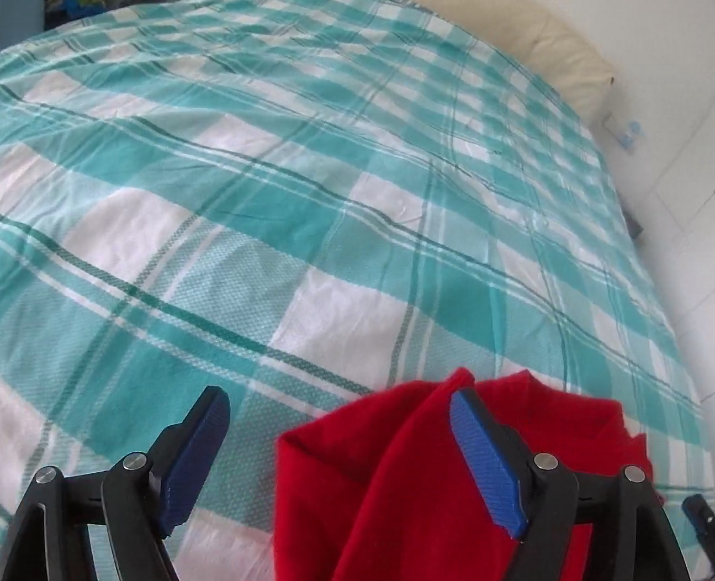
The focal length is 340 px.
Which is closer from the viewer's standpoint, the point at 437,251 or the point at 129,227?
the point at 129,227

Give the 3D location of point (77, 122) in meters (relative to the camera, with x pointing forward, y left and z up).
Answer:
(0.249, 0.310, 0.194)

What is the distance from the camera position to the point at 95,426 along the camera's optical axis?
0.424 ft

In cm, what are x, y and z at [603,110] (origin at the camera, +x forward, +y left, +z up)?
(118.0, -122.7, 89.2)

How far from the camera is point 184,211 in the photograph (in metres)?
0.228

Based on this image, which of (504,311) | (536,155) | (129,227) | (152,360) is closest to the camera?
(152,360)

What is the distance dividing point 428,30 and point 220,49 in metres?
0.738

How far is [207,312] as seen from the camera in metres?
0.190

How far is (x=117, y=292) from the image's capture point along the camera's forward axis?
17.4cm

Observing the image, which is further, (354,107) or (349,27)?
(349,27)

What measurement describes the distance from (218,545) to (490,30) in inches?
59.67

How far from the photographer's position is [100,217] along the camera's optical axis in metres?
0.197

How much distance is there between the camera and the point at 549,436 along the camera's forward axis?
228 millimetres

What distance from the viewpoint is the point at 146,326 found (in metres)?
0.171

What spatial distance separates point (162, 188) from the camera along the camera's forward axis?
23.3cm

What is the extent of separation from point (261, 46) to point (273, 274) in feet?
2.083

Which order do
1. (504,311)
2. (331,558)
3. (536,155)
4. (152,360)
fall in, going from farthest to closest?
(536,155)
(504,311)
(152,360)
(331,558)

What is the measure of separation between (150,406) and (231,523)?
7.5 centimetres

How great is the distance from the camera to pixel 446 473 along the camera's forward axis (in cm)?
18.0

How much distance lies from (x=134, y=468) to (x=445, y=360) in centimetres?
21.2

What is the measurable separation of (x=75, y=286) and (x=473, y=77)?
1.155 metres

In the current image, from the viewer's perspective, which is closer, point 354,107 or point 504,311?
point 504,311

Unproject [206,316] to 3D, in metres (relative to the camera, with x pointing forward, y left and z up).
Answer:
(0.188, 0.089, -0.015)
